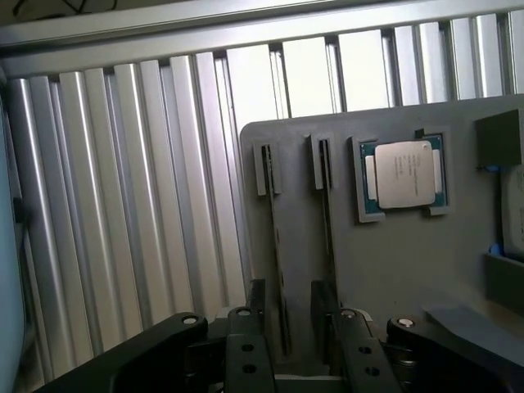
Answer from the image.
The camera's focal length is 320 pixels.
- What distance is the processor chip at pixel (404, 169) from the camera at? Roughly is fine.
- Relative to the camera, the processor chip at pixel (404, 169) sits at a depth of 8 in.
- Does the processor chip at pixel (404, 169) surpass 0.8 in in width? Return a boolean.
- true
